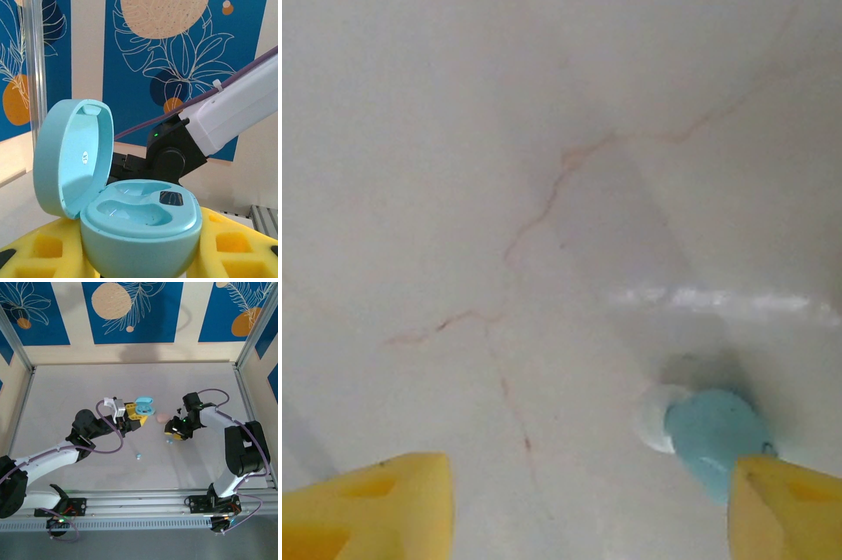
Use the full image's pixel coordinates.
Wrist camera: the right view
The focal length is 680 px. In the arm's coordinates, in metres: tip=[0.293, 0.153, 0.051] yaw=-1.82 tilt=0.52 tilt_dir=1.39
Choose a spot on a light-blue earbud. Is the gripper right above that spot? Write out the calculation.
Light-blue earbud: pixel (712, 434)
Spot straight below the gripper: (694, 344)
Error right in the image ≈ 0.009 m
Error up in the image ≈ -0.009 m
Image right, in the arm's axes = (cos(yaw), sin(yaw)) = (cos(-1.82), sin(-1.82)) = (-0.247, -0.969)
Image up, in the arm's axes = (-sin(yaw), cos(yaw)) = (0.969, -0.247)
Move = error right × image right + error up × image up = 0.009 × (-0.247, -0.969) + (-0.009) × (0.969, -0.247) = (-0.011, -0.006) m
New position = tip + move = (0.293, 0.153) + (-0.011, -0.006) = (0.282, 0.147) m
Length of the move = √((-0.011)² + (-0.006)²) = 0.013 m
Lined up (within 0.02 m)? 0.013 < 0.02, so yes
